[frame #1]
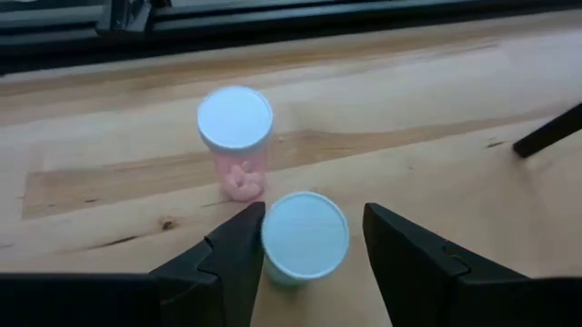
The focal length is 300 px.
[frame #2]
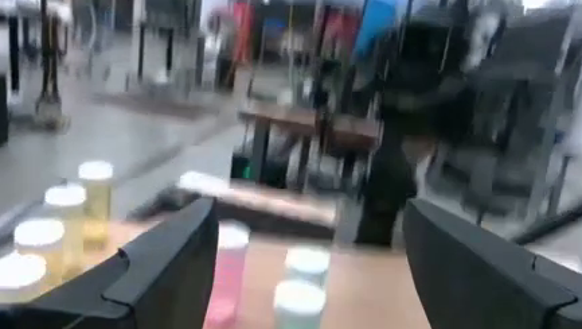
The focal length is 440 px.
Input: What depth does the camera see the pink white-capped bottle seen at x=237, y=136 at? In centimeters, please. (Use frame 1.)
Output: Roughly 9.6 cm
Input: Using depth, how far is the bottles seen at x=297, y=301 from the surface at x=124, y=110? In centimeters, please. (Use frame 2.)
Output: Roughly 504.3 cm
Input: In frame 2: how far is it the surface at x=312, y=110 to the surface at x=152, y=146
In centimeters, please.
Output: Roughly 238.9 cm
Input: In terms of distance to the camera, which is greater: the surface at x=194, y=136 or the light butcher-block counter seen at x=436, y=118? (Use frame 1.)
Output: The light butcher-block counter seen at x=436, y=118
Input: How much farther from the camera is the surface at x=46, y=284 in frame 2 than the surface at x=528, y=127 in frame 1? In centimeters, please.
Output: 3.3 cm
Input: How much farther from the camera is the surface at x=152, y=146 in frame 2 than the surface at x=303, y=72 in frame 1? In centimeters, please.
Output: 362.1 cm
